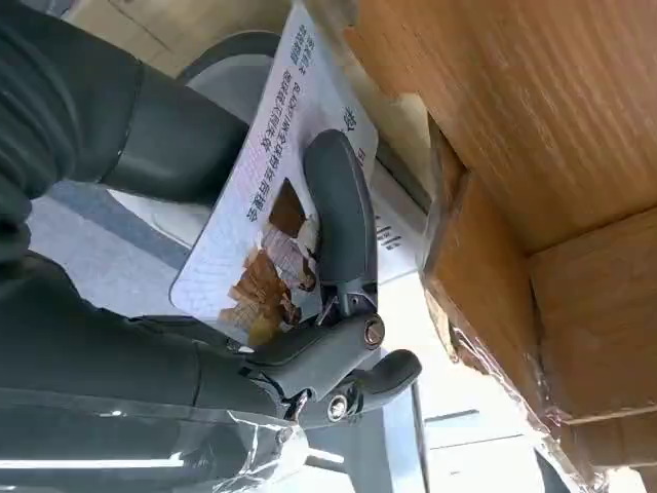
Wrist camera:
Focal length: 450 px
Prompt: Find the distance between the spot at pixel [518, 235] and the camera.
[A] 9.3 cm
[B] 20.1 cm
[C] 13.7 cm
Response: [C] 13.7 cm

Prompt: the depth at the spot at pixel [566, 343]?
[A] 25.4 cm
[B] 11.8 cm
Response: [B] 11.8 cm

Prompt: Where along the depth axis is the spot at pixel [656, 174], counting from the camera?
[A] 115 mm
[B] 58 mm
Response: [A] 115 mm

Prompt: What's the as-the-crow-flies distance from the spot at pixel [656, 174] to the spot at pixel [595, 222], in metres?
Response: 0.020 m

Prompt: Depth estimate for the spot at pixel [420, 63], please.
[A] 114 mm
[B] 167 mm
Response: [A] 114 mm

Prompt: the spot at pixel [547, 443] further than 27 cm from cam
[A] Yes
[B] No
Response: [B] No

